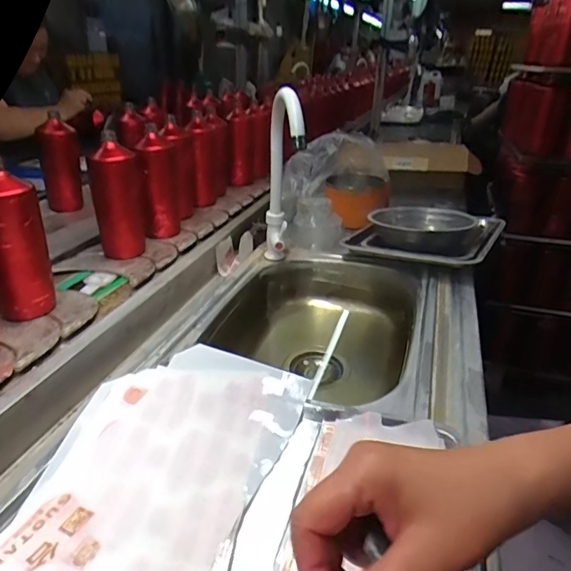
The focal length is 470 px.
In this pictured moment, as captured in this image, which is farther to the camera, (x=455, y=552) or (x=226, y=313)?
(x=226, y=313)

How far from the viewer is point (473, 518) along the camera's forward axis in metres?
0.230

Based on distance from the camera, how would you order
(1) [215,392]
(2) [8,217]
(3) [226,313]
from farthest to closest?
(3) [226,313]
(2) [8,217]
(1) [215,392]

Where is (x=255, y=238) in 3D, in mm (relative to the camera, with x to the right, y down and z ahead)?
(-64, -102, 1015)

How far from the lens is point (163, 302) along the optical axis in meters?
0.756

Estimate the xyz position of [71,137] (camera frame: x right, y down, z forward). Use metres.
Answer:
(-0.473, -0.328, 1.047)

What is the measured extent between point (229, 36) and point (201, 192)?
5.272ft

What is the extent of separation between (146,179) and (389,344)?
21.65 inches

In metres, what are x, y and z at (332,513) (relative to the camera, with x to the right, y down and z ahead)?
(0.023, 0.113, 0.233)

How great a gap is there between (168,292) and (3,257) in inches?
9.30

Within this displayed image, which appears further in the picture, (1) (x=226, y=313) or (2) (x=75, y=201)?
(2) (x=75, y=201)

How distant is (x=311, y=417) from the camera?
51.5 centimetres

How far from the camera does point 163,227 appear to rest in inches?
37.68

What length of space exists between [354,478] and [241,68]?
2.601 meters

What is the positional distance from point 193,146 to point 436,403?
2.609 feet

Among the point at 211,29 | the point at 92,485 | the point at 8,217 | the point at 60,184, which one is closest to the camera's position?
the point at 92,485

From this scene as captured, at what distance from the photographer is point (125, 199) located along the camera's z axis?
2.776 ft

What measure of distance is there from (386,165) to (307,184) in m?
0.313

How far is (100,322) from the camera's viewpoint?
64.6 centimetres

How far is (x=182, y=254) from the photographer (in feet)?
2.908

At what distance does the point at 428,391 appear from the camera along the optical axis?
554mm

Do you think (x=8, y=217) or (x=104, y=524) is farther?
(x=8, y=217)

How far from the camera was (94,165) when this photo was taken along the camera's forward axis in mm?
819
